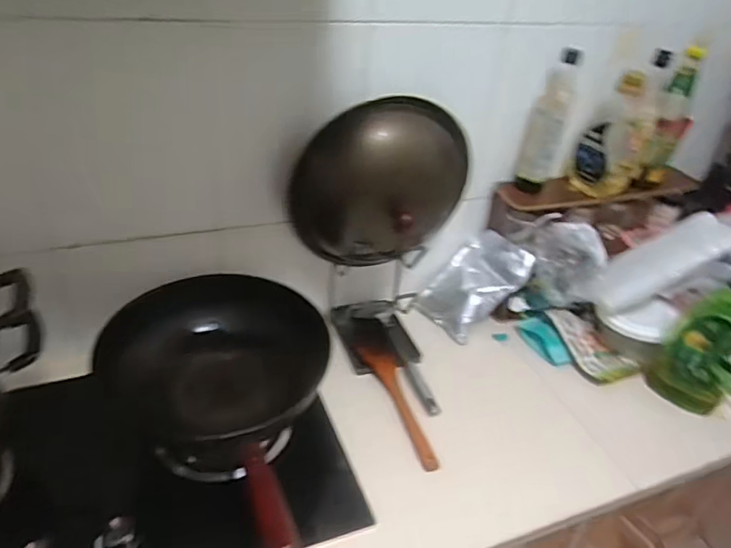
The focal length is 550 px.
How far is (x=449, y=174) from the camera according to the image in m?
0.901

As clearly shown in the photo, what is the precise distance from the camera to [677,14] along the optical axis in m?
1.326

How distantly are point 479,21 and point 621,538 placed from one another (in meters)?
1.351

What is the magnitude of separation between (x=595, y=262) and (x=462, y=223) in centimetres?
28.2

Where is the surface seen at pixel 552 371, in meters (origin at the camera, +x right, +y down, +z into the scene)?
(0.357, 0.185, 1.045)

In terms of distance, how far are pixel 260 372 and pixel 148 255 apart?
0.297 metres

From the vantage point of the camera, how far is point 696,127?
53.12 inches

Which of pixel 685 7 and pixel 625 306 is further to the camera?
pixel 685 7

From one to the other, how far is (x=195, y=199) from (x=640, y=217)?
0.962 metres

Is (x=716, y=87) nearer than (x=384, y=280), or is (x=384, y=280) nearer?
(x=384, y=280)

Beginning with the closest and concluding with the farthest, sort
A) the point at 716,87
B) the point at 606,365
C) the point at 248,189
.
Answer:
the point at 248,189 → the point at 606,365 → the point at 716,87

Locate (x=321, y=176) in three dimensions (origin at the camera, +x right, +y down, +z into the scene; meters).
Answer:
(-0.072, -0.161, 0.899)

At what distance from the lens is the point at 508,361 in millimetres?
1072

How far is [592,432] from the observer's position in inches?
37.79

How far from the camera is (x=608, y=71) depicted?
1011mm

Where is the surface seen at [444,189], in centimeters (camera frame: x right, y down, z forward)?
(13.2, -14.1, 91.1)

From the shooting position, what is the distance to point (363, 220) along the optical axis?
0.946 meters

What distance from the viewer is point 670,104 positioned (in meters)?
1.145

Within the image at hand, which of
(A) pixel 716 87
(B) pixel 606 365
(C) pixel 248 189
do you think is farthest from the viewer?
(A) pixel 716 87

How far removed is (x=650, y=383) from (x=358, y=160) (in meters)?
0.705

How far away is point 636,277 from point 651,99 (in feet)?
1.170

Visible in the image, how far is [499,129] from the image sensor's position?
42.10 inches

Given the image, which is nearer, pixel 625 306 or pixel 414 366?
pixel 414 366
